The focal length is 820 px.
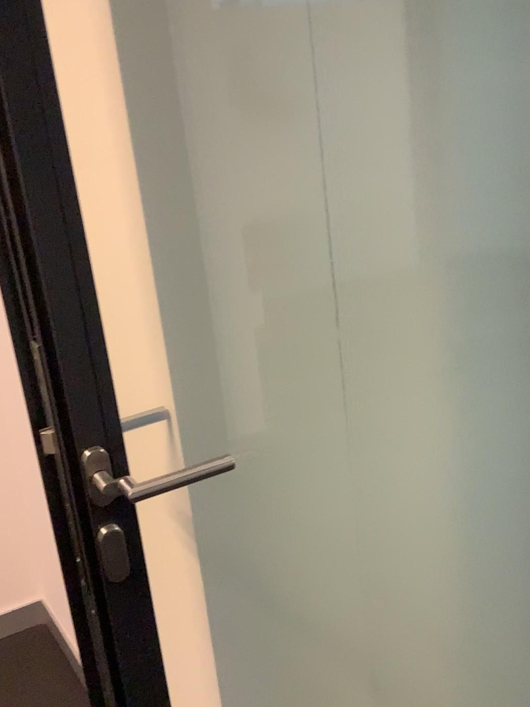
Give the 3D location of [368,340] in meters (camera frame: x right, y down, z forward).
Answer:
(0.16, -0.02, 1.27)

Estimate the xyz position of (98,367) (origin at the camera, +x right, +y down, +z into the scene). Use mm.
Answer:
(-190, 16, 931)

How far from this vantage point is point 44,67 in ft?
2.74

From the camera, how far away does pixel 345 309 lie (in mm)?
1235

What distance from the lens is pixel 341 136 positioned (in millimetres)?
1169

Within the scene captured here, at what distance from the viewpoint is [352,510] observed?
51.9 inches

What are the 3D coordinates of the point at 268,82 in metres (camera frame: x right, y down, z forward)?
(0.00, -0.36, 1.10)

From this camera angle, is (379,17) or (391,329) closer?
(379,17)

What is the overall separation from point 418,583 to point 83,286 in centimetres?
84

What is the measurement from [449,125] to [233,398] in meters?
0.54

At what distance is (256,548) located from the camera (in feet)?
4.05

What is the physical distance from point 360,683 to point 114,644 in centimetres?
54

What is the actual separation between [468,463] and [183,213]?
2.29 ft

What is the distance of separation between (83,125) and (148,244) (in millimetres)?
185

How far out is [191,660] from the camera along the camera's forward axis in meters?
1.27

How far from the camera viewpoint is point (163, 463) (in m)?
1.17

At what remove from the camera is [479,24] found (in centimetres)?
125

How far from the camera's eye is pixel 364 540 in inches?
52.9

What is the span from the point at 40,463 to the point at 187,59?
1.77 ft
